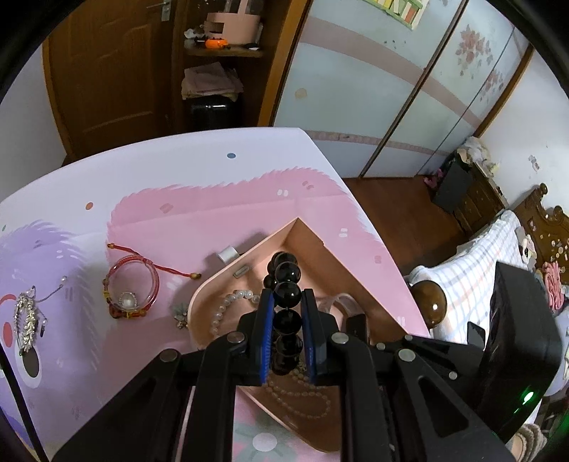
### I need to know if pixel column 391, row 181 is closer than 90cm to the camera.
no

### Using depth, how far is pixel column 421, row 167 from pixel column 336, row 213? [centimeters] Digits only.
188.4

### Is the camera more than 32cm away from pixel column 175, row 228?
no

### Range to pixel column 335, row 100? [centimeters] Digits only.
81.7

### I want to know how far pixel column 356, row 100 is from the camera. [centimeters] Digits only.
83.9

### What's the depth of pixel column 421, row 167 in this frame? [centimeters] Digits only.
161.3

